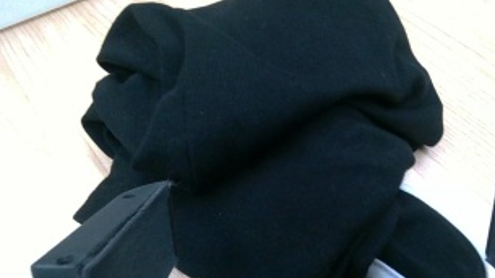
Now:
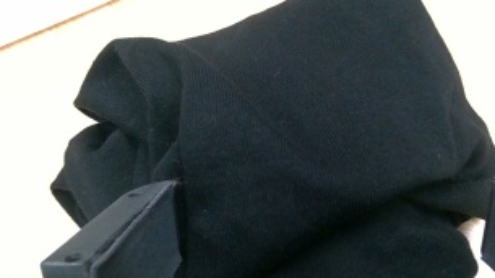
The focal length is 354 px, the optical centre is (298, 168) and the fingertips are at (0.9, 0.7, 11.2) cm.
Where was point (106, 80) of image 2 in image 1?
[124, 38]
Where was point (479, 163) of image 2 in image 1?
[420, 95]
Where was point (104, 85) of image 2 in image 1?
[122, 42]
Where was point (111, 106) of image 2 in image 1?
[129, 57]
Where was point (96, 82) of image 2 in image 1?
[115, 40]
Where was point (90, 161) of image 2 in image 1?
[117, 94]
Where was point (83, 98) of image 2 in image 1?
[105, 54]
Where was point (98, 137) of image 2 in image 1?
[120, 79]
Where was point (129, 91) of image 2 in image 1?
[143, 45]
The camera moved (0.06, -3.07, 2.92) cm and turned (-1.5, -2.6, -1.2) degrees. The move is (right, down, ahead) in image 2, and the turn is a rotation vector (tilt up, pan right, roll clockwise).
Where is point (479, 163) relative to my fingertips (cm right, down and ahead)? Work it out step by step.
Same point in image 1: (420, 95)
Lens distortion: small
Corrected for the turn = (420, 95) rotated by (1.5, 2.6, 1.2) degrees = (441, 87)
Shift in y = 87 - 163 = -76 px
Pixels from centre = 87 - 168 = -81 px
Depth = (focal length * move down - pixels from centre * move ahead) / shift = (354 * (-3.07) - (-81) * 2.92) / (-76) = (-1086.78 - (-236.52)) / (-76) = -850.26 / (-76) = 11.2 cm
Right of the camera = (x - centre x) * depth / focal length = (479 - 298) * 11.2 / 354 = 5.7 cm
Down from the camera = (y - centre y) * depth / focal length = (163 - 168) * 11.2 / 354 = -0.2 cm
Offset = (right, down, depth) - fingertips = (5.7, -0.2, 11.2) - (0.9, 0.7, 11.2) = (4.8, -0.9, 0.0) cm
Is that point where the fingertips would close? maybe
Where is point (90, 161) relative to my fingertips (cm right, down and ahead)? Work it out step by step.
Same point in image 1: (117, 94)
Lens distortion: small
Corrected for the turn = (117, 94) rotated by (1.5, 2.6, 1.2) degrees = (137, 82)
Shift in y = 82 - 161 = -79 px
Pixels from centre = 82 - 168 = -86 px
Depth = (focal length * move down - pixels from centre * move ahead) / shift = (354 * (-3.07) - (-86) * 2.92) / (-79) = (-1086.78 - (-251.12)) / (-79) = -835.66 / (-79) = 10.6 cm
Right of the camera = (x - centre x) * depth / focal length = (90 - 298) * 10.6 / 354 = -6.2 cm
Down from the camera = (y - centre y) * depth / focal length = (161 - 168) * 10.6 / 354 = -0.2 cm
Offset = (right, down, depth) - fingertips = (-6.2, -0.2, 10.6) - (0.9, 0.7, 11.2) = (-7.1, -0.9, -0.6) cm
Is that point where the fingertips would close? no
